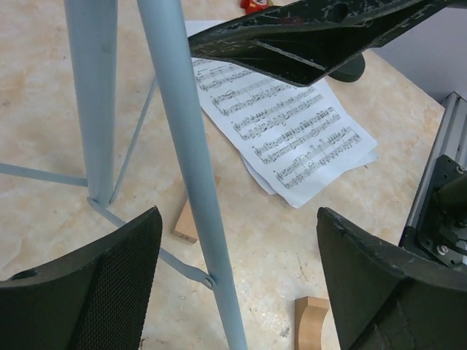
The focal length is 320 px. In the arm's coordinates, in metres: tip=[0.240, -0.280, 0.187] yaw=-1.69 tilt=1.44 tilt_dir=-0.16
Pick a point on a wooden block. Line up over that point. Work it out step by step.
Wooden block: pixel (310, 306)
Where the gripper would land: (179, 291)
Offset right in the picture: about 0.123 m
Offset up in the picture: about -0.009 m
Picture right, in the arm's axes = (cos(yaw), sin(yaw)) = (cos(-1.69), sin(-1.69)) = (-0.119, -0.993)
Picture up, in the arm's axes = (-sin(yaw), cos(yaw)) = (0.993, -0.119)
Move = offset right * picture right + offset up * picture up = 0.123 * (-0.119, -0.993) + (-0.009) * (0.993, -0.119) = (-0.024, -0.121) m
Goal = tip + move = (0.240, -0.280) + (-0.024, -0.121) = (0.216, -0.401) m
Distance to move = sqrt((-0.024)^2 + (-0.121)^2) = 0.123 m
Lined up before the move (within 0.02 m)? 0.123 >= 0.02, so no
